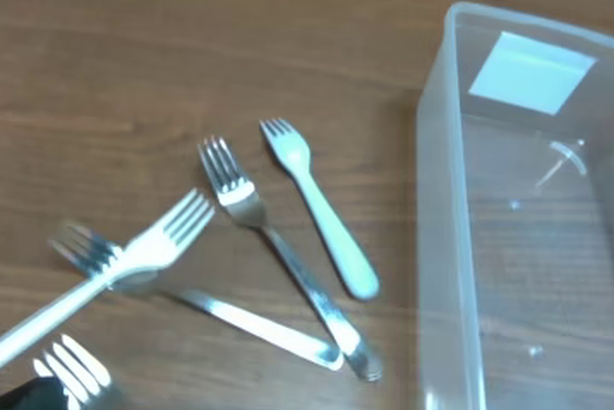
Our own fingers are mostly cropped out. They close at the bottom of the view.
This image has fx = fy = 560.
By how much, and which way, is the white fork seen at (156, 247) off to the side of the gripper? Use inches.
4.6 to the left
What lateral correction lines the TCP up with the metal fork seen at (232, 186)? Use inches.
3.0 to the left
How far away from the viewer does the metal fork seen at (232, 186) sit? Use inches. Just the number.
15.0
